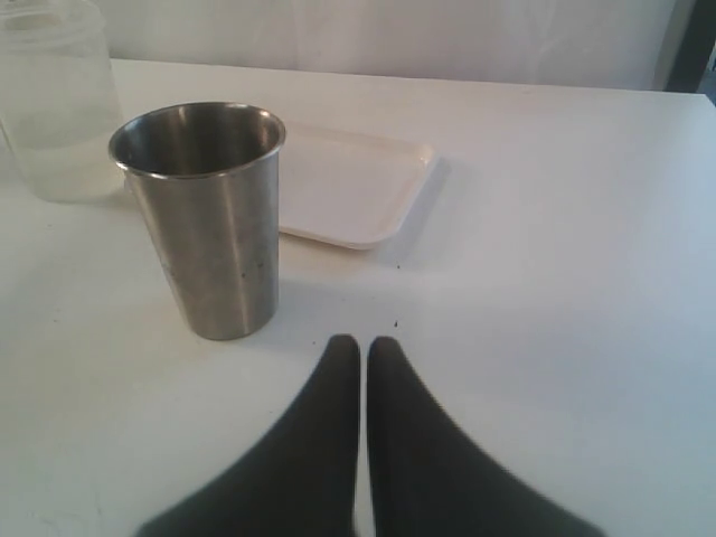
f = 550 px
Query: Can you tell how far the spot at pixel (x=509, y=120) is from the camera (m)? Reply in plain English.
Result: The distance between the lens and the spot at pixel (x=509, y=120) is 0.601 meters.
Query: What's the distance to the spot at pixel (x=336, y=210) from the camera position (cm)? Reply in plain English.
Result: The spot at pixel (x=336, y=210) sits 45.3 centimeters from the camera.
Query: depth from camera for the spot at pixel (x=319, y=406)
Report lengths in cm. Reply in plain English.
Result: The distance between the lens and the spot at pixel (x=319, y=406) is 8.6 centimeters.
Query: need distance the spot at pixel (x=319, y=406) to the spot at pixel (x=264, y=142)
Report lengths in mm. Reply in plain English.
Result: The Euclidean distance from the spot at pixel (x=319, y=406) to the spot at pixel (x=264, y=142) measures 242 millimeters.
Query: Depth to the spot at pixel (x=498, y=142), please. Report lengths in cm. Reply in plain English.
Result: In this image, the depth of the spot at pixel (x=498, y=142) is roughly 55.5 centimeters.
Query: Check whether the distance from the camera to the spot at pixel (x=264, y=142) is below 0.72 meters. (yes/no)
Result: Yes
